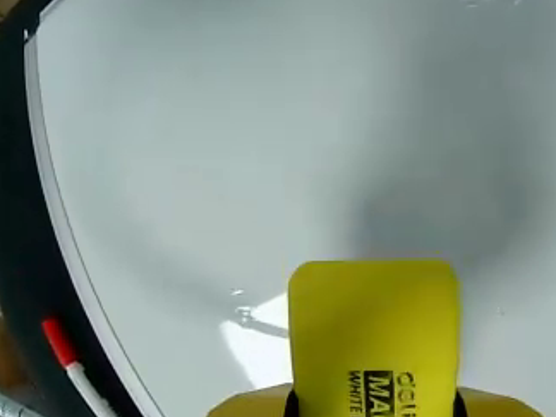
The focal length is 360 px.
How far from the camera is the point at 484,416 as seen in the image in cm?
6.7

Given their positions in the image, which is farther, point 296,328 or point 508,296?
point 508,296

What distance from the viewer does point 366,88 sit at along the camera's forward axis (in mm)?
177

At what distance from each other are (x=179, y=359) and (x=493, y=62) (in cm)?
24.9

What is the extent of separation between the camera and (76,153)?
221 millimetres

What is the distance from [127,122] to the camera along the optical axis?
21.0 centimetres

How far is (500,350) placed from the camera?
0.519 feet

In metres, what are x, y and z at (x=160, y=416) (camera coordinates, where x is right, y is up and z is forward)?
(-0.088, -0.132, 0.206)

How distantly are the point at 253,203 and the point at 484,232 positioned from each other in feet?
0.398

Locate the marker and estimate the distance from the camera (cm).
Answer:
[78,366], 22.2 cm

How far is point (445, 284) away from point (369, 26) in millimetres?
153

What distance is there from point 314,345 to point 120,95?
20.0 centimetres

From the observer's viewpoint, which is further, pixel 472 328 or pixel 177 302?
pixel 177 302

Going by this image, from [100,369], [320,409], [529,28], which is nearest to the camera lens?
[320,409]

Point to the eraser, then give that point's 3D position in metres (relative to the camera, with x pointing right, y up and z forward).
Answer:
[371,390], at (0.022, -0.046, 0.081)

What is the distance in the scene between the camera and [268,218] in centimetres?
18.8

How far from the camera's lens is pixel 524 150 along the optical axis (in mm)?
157

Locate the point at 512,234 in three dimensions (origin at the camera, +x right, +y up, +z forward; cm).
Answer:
(12.0, -1.2, 15.8)

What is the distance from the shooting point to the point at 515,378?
0.509 ft
